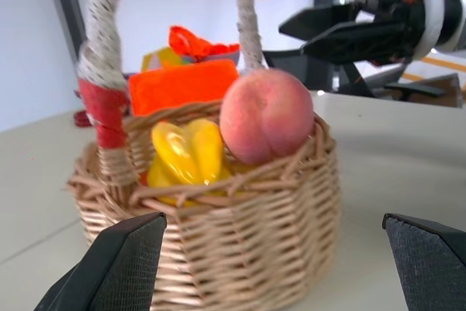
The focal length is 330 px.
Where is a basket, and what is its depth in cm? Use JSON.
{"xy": [250, 239], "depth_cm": 19.1}
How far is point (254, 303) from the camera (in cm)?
21.3
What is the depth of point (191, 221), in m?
0.177
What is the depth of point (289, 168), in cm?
19.0
